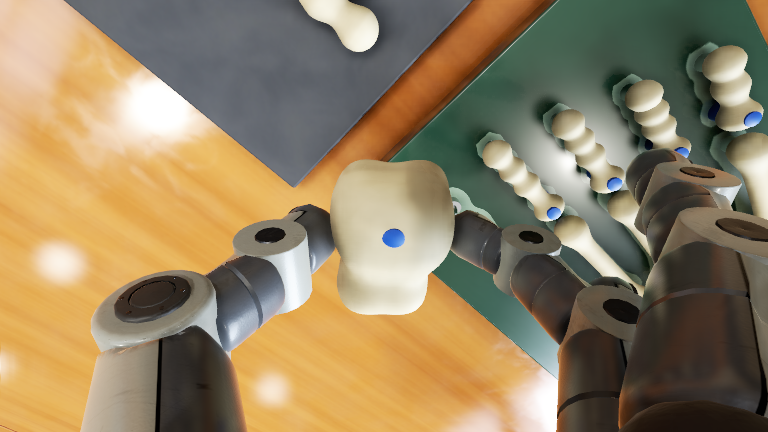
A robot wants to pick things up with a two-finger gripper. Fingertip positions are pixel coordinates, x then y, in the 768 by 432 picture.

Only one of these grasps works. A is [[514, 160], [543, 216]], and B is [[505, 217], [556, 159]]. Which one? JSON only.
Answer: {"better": "B", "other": "finger_hits_object"}

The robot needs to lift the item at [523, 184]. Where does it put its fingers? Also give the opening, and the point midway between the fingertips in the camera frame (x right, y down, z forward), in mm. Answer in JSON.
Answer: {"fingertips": [[493, 193], [541, 153]], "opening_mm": 39, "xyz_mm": [86, -27, 234]}

